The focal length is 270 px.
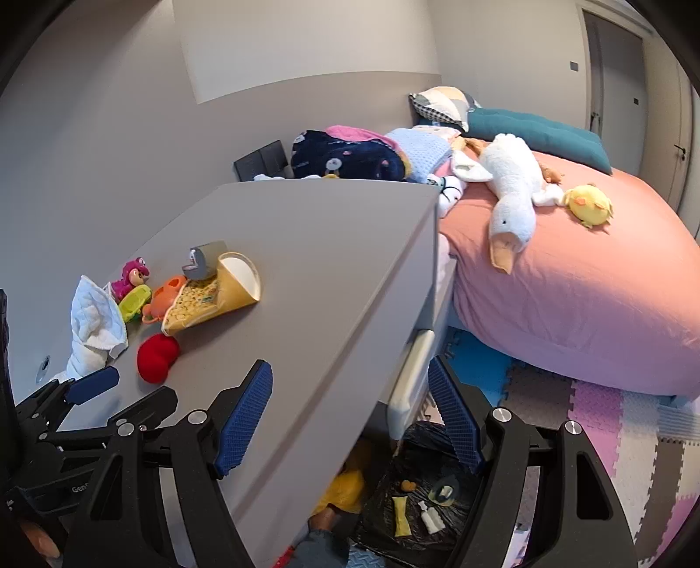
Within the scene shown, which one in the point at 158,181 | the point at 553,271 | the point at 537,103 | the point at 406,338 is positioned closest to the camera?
the point at 406,338

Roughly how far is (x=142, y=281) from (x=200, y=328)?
0.178 metres

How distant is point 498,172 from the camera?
774 mm

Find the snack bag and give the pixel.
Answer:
[210,297]

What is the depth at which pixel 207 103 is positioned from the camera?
43.1 cm

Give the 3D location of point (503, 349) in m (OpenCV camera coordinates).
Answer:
(0.535, 0.194, 0.815)

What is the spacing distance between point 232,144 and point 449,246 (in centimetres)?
63.3

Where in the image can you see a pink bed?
[591, 284]

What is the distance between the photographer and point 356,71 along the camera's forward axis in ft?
2.754

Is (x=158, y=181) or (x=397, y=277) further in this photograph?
(x=158, y=181)

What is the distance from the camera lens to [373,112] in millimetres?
1043

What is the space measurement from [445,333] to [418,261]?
2.078 ft

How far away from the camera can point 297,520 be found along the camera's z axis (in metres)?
0.194

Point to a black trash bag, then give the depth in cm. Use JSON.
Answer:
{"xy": [417, 493], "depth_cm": 61.0}

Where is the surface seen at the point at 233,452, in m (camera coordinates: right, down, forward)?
(-0.038, 0.051, 0.070)

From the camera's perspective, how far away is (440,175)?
0.839 meters

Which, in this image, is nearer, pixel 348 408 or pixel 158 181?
pixel 348 408

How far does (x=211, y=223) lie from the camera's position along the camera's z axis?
1.280 ft

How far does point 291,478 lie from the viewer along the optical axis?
16.1 centimetres

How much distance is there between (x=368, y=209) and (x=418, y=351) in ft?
1.046
